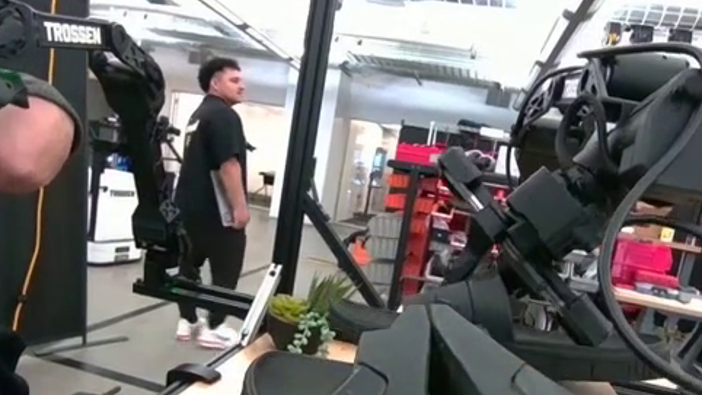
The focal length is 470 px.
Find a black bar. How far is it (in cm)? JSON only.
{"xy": [313, 210], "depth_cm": 75.6}
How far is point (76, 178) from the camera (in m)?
2.167
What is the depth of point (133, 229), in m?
0.810
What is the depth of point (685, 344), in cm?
261.8
